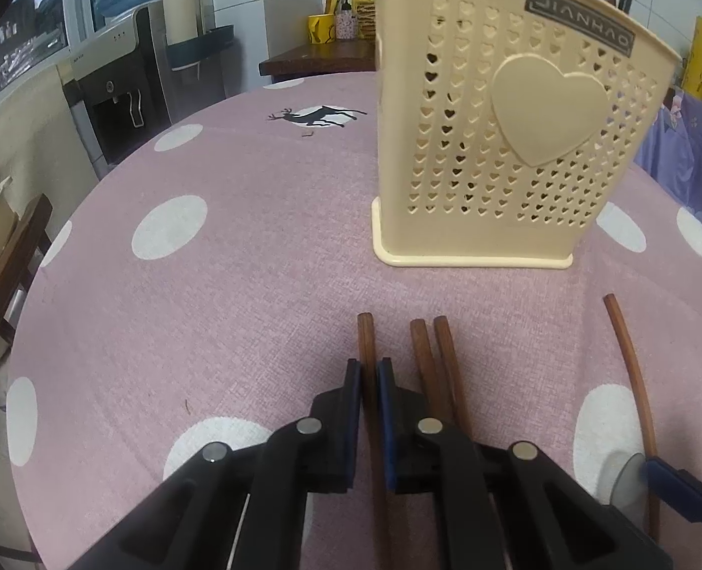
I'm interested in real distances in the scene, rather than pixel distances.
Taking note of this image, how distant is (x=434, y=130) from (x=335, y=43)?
2.992ft

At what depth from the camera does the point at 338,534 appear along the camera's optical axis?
3.51 inches

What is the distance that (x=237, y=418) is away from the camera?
0.12 meters

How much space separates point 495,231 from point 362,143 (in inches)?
6.48

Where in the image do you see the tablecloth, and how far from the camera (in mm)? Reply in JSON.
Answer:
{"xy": [249, 263], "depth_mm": 174}

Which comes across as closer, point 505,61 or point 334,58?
point 505,61

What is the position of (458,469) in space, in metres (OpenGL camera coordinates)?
(0.024, -0.043, -0.059)

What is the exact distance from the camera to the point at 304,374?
13.2cm

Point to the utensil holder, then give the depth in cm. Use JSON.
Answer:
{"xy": [509, 129], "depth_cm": 9.8}

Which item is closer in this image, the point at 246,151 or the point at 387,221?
the point at 387,221

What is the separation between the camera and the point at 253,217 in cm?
20.0

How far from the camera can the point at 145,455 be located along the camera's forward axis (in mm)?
105

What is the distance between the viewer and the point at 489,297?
15.3 centimetres

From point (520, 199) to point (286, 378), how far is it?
13.9 centimetres

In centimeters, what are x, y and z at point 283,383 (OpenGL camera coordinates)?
(-3.1, -4.4, -13.0)

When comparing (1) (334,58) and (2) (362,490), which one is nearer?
(2) (362,490)

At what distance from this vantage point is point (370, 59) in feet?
1.78

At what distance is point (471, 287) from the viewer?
158 millimetres

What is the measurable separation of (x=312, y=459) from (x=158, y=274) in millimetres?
163
